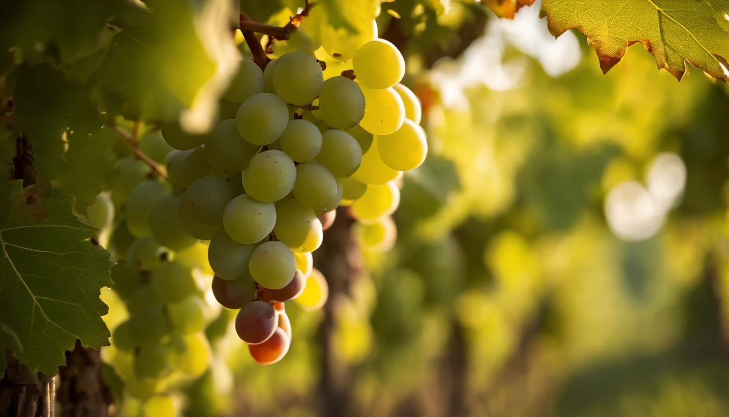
Question: Which of these two is further from the camera: the reddish grape at (286, 290), the green grape at (143, 205)?
Answer: It's the green grape.

Question: What is the length of the green grape at (143, 205) at its widest or tallest, whichever is longer? Give it in millimetres.
Answer: 20 millimetres.

Question: Can you tell how far the branch at (140, 152) is from the camera? Give it in millimetres.
Answer: Approximately 338 millimetres.

